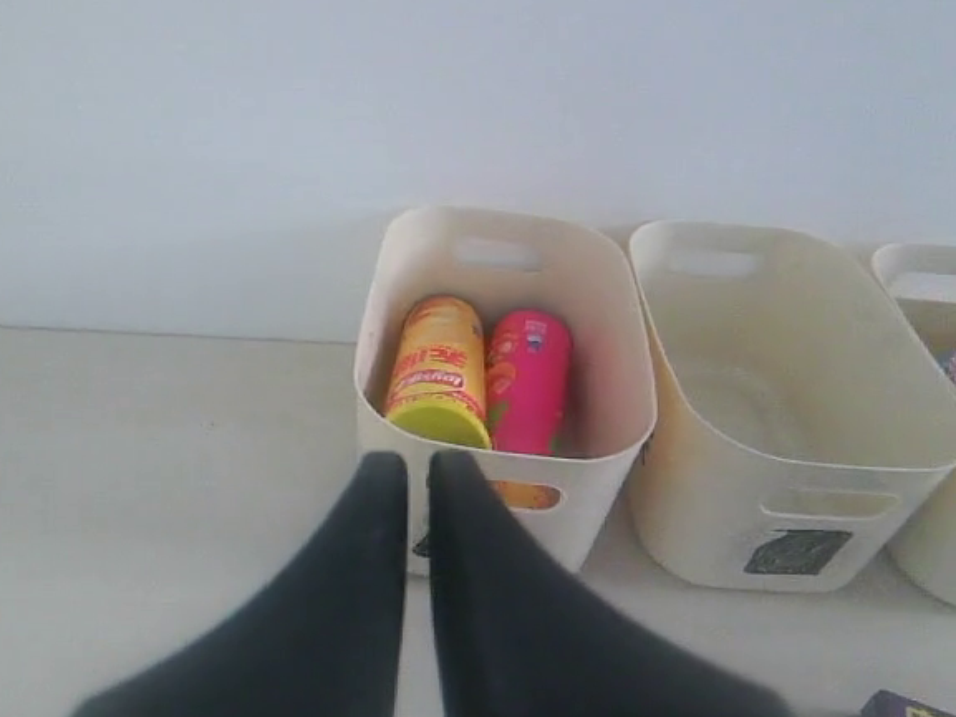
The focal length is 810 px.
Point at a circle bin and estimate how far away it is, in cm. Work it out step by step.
Position in the image: (807, 411)
Opposite edges: (792, 232), (792, 590)
Apparent size = 590 - 232 = 358 px
True size ≈ 26.7 cm
Depth = focal length · true size / apparent size = 810 · 26.7 / 358 = 60.4 cm
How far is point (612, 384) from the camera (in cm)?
55.1
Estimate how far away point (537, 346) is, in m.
0.617
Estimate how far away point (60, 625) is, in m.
0.491
